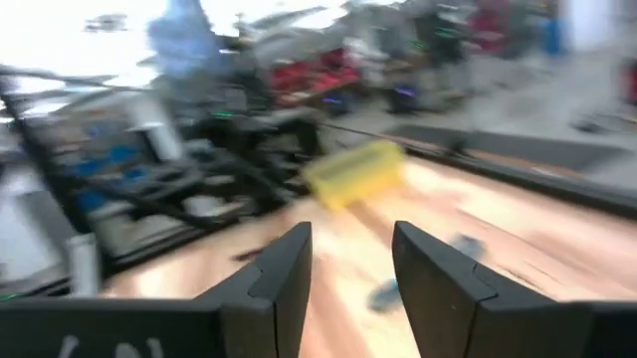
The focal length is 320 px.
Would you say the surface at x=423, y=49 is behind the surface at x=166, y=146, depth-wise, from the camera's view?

Yes.

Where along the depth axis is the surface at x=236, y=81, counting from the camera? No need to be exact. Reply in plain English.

Approximately 809 mm.

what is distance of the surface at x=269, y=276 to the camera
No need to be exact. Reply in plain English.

It's roughly 67 mm from the lens.

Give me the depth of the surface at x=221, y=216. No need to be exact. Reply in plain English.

Close to 753 mm.

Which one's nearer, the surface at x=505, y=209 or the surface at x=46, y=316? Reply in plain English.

Closer: the surface at x=46, y=316

